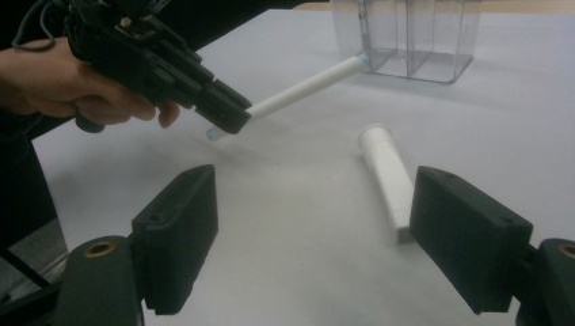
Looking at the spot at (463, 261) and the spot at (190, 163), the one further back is the spot at (190, 163).
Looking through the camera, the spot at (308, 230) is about twenty centimetres away.
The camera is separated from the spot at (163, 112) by twenty-six centimetres.
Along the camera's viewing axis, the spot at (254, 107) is twenty-four centimetres out.
